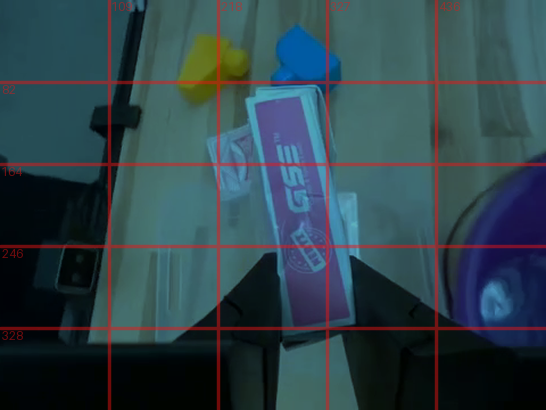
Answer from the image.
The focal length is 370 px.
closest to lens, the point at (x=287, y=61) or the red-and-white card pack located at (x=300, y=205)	red-and-white card pack located at (x=300, y=205)
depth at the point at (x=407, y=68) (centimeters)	35.9
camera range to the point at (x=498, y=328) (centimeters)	28.3
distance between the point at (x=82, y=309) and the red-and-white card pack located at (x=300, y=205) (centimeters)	35.3
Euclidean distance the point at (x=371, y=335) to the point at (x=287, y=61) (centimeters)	32.4
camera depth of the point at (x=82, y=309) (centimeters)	36.7
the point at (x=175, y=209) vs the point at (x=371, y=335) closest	point at (x=371, y=335)
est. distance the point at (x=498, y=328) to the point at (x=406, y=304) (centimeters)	26.8
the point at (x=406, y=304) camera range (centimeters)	7.3
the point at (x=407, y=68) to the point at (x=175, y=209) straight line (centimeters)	26.8
